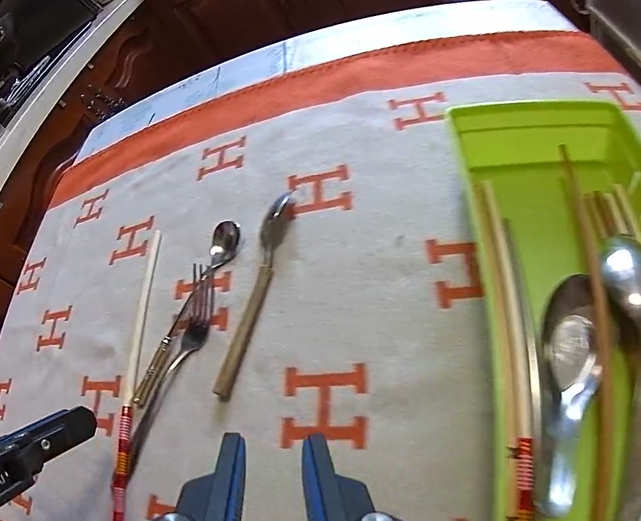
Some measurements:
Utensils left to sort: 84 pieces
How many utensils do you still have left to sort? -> 84 pieces
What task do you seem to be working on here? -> Sorting utensils into a tray
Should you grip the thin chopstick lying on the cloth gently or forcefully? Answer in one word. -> Gently
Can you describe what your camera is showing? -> Spoons, a fork and a chopstick lie on a cloth with an orange H pattern, next to a green tray holding more utensils, with gripper fingers at the bottom edge.
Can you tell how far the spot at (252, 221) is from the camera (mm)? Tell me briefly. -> About 292 millimetres from the camera.
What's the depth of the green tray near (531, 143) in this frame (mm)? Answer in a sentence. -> It's roughly 228 millimetres from the lens.
